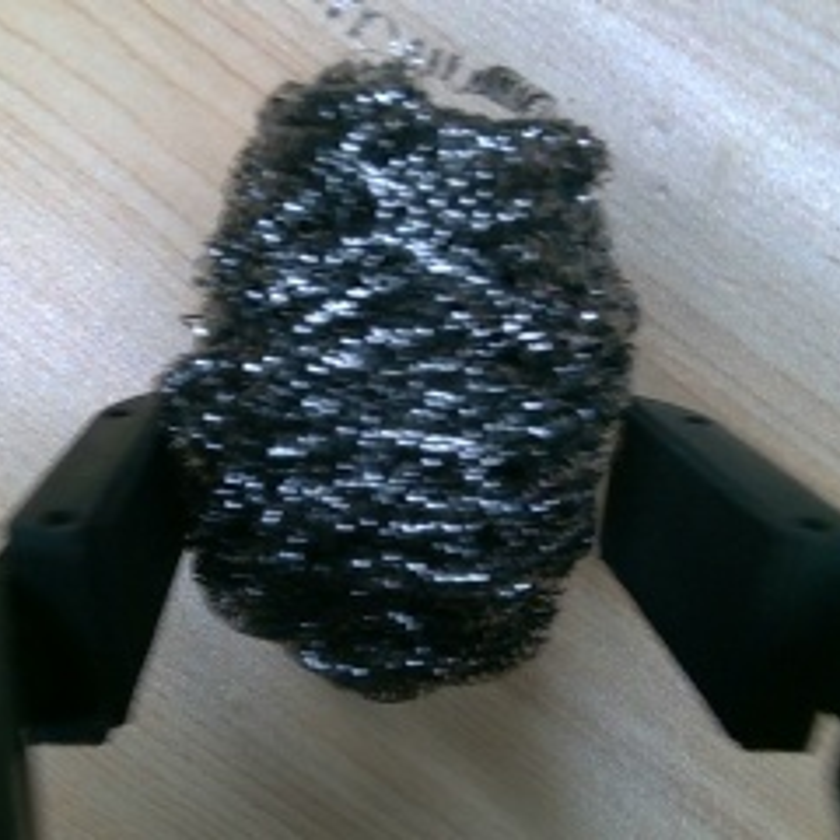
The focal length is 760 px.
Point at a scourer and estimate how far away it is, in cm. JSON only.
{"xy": [397, 393], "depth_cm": 6.4}
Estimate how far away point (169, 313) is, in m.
0.120
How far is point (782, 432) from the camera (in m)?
0.111
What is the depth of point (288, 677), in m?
0.124
